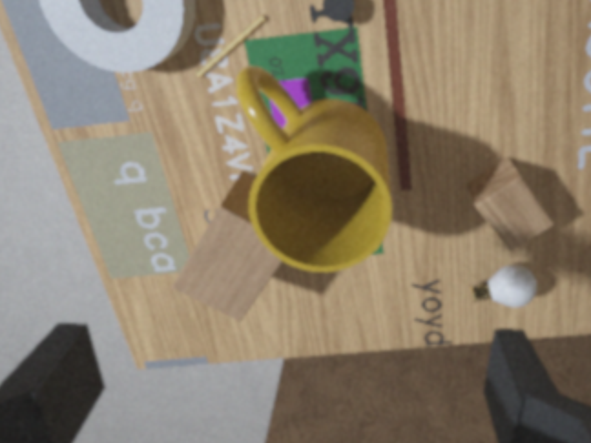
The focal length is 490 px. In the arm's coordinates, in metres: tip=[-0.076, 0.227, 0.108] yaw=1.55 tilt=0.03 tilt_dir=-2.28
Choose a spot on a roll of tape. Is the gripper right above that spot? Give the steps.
Roll of tape: at (81, 4)
Where the gripper would land: (335, 151)
Offset right in the picture ≈ -0.126 m
Offset up in the picture ≈ 0.078 m
Picture right, in the arm's axes = (cos(yaw), sin(yaw)) = (cos(1.55), sin(1.55)) = (0.021, 1.000)
Picture up, in the arm's axes = (-sin(yaw), cos(yaw)) = (-1.000, 0.021)
Move = offset right × picture right + offset up × picture up = -0.126 × (0.021, 1.000) + 0.078 × (-1.000, 0.021) = (-0.081, -0.124) m
Goal = tip + move = (-0.076, 0.227) + (-0.081, -0.124) = (-0.157, 0.103) m
Distance to move = √((-0.081)² + (-0.124)²) = 0.148 m
Lined up (within 0.02 m)? 0.148 ≥ 0.02, so no
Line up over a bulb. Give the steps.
Bulb: at (508, 287)
Where the gripper would land: (335, 151)
Offset right in the picture ≈ 0.110 m
Offset up in the picture ≈ -0.080 m
Picture right, in the arm's axes = (cos(yaw), sin(yaw)) = (cos(1.55), sin(1.55)) = (0.021, 1.000)
Picture up, in the arm's axes = (-sin(yaw), cos(yaw)) = (-1.000, 0.021)
Move = offset right × picture right + offset up × picture up = 0.110 × (0.021, 1.000) + (-0.080) × (-1.000, 0.021) = (0.082, 0.108) m
Goal = tip + move = (-0.076, 0.227) + (0.082, 0.108) = (0.006, 0.335) m
Distance to move = √(0.082² + 0.108²) = 0.136 m
Lined up to begin with (within 0.02 m)? 0.136 ≥ 0.02, so no
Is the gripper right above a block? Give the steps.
Block: at (228, 257)
Where the gripper would land: (335, 151)
Offset right in the picture ≈ -0.054 m
Offset up in the picture ≈ -0.047 m
Picture right, in the arm's axes = (cos(yaw), sin(yaw)) = (cos(1.55), sin(1.55)) = (0.021, 1.000)
Picture up, in the arm's axes = (-sin(yaw), cos(yaw)) = (-1.000, 0.021)
Move = offset right × picture right + offset up × picture up = -0.054 × (0.021, 1.000) + (-0.047) × (-1.000, 0.021) = (0.046, -0.055) m
Goal = tip + move = (-0.076, 0.227) + (0.046, -0.055) = (-0.030, 0.172) m
Distance to move = √(0.046² + (-0.055)²) = 0.072 m
Lined up (within 0.02 m)? 0.072 ≥ 0.02, so no
